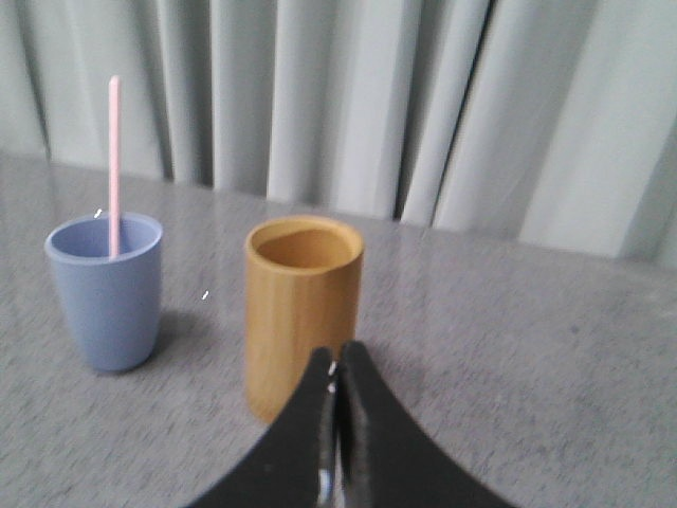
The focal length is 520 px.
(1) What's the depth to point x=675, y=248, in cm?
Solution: 67.8 cm.
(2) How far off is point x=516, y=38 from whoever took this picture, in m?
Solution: 0.592 m.
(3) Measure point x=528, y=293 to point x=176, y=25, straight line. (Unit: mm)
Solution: 552 mm.
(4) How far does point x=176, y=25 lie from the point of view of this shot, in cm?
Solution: 68.9 cm.
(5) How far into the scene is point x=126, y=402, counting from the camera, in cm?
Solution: 37.9 cm.
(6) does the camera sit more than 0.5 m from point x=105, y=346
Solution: No.
